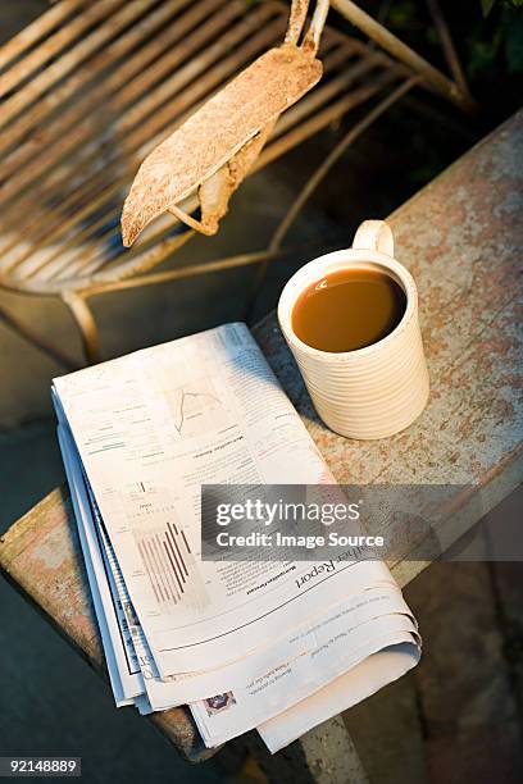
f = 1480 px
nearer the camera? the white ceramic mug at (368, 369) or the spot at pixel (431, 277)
I'd say the white ceramic mug at (368, 369).
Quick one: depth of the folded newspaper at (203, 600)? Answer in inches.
It's roughly 36.5 in from the lens.
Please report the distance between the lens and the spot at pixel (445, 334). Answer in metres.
Roughly 1.008 m from the viewpoint.
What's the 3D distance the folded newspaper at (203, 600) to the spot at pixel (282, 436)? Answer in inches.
Looks like 4.9 in.
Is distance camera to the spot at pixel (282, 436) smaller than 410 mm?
no
